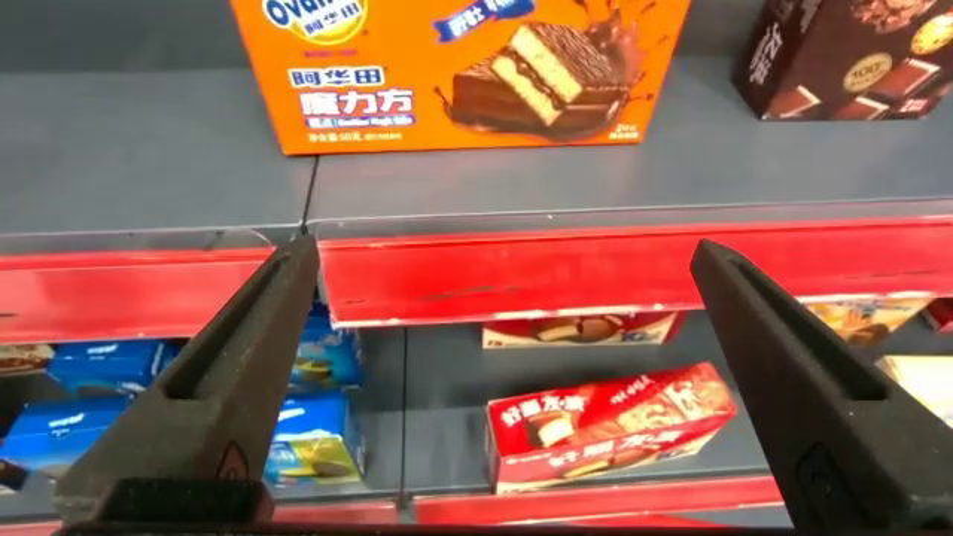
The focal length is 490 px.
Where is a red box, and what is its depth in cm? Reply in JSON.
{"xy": [611, 425], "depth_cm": 44.8}
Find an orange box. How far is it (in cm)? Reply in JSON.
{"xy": [462, 67], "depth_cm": 21.2}
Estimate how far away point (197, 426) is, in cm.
7.0
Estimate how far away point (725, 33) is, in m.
0.293
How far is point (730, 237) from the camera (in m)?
0.221
